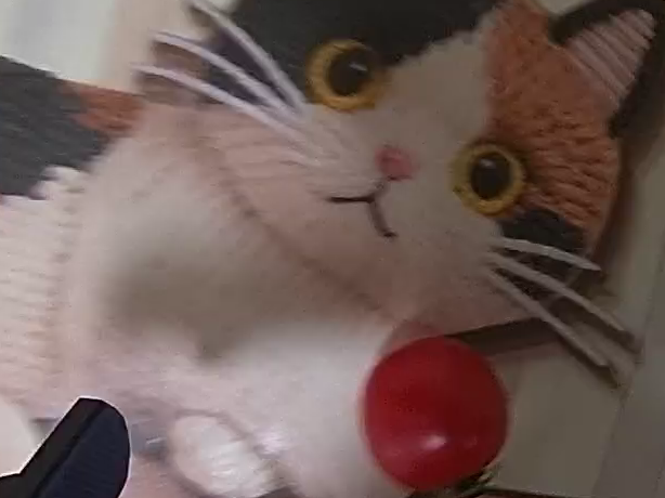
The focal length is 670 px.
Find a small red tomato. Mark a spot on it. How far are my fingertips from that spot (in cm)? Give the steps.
Where the fingertips would meet: at (393, 380), depth ≈ 13.1 cm
Small red tomato: at (432, 413), depth ≈ 12.5 cm
Ahead = object depth - fingertip depth = 12.5 - 13.1 = -0.6 cm
Right of the fingertips ≈ 0.8 cm
Down from the fingertips ≈ 0.5 cm
Straight-line distance = √(ahead² + right² + down²) = √((-0.6)² + 0.8² + 0.5²) = 1.1 cm
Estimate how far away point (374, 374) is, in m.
0.13
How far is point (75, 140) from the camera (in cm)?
14.4
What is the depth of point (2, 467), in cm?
14.4
